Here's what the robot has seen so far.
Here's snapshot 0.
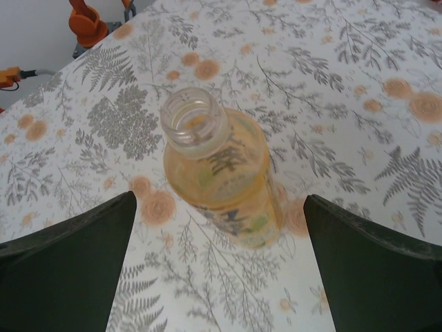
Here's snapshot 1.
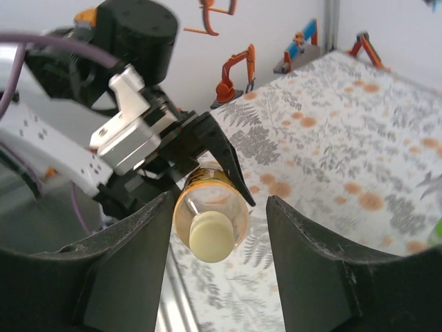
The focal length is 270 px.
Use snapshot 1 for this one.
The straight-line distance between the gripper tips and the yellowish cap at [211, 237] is 3.8 cm.
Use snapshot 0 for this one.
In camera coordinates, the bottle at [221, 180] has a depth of 13.9 cm.
